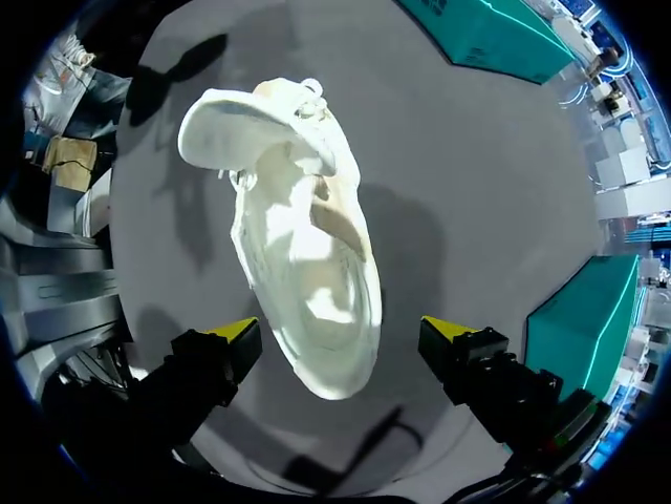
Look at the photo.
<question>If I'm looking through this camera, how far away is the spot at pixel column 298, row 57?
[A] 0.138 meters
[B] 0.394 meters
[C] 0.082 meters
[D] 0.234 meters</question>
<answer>[D]</answer>
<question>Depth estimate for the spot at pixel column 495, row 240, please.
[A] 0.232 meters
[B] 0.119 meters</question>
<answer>[A]</answer>
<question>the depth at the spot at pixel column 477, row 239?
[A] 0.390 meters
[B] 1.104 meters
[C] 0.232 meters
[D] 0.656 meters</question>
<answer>[C]</answer>
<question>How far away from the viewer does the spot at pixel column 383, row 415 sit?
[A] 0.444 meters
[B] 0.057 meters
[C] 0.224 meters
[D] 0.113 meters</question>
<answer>[C]</answer>
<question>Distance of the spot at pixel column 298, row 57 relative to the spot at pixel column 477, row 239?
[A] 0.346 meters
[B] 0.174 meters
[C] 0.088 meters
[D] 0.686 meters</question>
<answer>[A]</answer>
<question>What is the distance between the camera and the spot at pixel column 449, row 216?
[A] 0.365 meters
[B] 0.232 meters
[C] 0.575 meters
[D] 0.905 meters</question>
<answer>[B]</answer>
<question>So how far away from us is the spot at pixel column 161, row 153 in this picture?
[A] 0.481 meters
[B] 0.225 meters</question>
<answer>[B]</answer>
